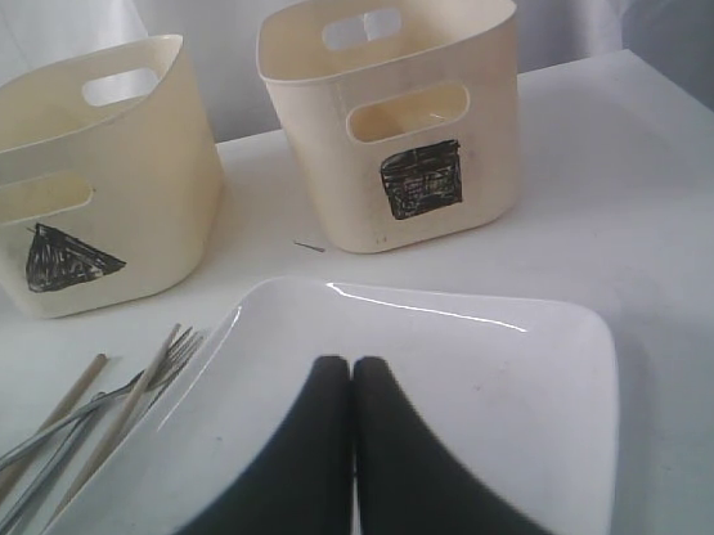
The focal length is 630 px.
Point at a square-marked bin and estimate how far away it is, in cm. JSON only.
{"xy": [399, 121], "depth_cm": 55.2}
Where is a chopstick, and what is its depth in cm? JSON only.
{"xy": [13, 472], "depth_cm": 33.2}
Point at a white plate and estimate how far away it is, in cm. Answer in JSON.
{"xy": [511, 378], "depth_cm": 30.0}
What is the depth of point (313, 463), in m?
0.080
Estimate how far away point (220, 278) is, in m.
0.445
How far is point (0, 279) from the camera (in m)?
0.439
